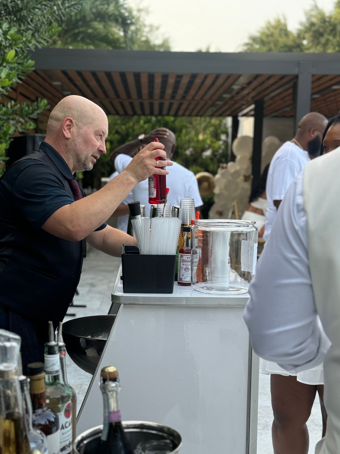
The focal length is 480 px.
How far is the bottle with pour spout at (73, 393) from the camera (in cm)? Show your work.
Opposite edges: (58, 324), (75, 433)
True size ≈ 25.6 cm
Size in pixels = √((75 − 58)² + (433 − 324)²) = 110 px
Depth = focal length × true size / size in pixels = 480 × 25.6 / 110 = 111.7 cm
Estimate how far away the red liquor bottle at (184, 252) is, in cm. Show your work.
Opposite edges: (184, 227), (184, 286)
True size ≈ 23.4 cm
Size in pixels = 286 − 227 = 59 px
Depth = focal length × true size / size in pixels = 480 × 23.4 / 59 = 190.4 cm
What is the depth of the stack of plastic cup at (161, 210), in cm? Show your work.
Opposite edges: (156, 210), (171, 210)
True size ≈ 6.4 cm
Size in pixels = 171 − 156 = 15 px
Depth = focal length × true size / size in pixels = 480 × 6.4 / 15 = 204.8 cm
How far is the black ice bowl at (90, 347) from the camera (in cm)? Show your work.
Opposite edges: (91, 316), (91, 374)
True size ≈ 23.1 cm
Size in pixels = 374 − 316 = 58 px
Depth = focal length × true size / size in pixels = 480 × 23.1 / 58 = 191.2 cm
